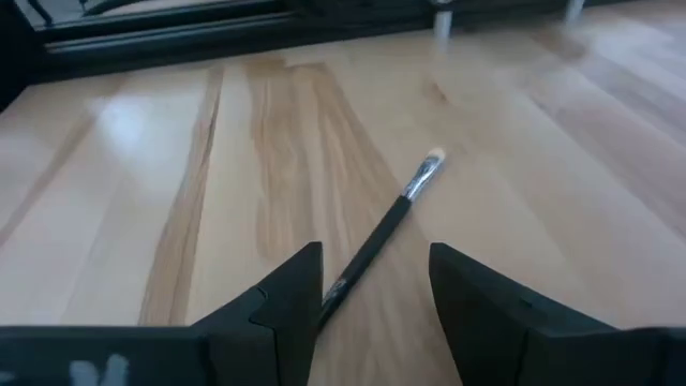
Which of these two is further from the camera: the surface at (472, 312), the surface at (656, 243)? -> The surface at (656, 243)
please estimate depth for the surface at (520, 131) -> 17.4 cm
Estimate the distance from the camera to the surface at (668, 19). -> 25.3 cm
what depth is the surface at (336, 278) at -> 12.3 cm
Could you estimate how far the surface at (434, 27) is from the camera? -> 25.8 cm
